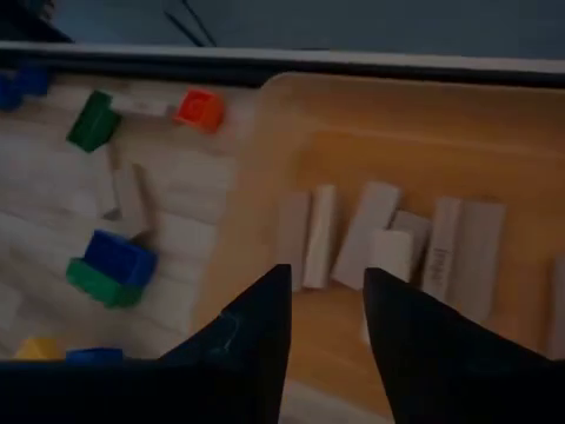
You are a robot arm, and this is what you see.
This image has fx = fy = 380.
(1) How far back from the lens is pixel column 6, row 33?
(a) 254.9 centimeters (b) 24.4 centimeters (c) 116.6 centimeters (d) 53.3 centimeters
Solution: d
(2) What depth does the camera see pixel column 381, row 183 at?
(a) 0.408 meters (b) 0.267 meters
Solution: b
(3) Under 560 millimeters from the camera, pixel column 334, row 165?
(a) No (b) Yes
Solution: b
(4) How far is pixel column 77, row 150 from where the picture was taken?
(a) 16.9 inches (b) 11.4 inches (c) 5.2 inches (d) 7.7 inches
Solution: a
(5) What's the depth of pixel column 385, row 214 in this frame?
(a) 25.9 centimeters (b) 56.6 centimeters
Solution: a
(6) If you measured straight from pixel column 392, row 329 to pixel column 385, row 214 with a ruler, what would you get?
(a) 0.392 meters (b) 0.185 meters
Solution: b
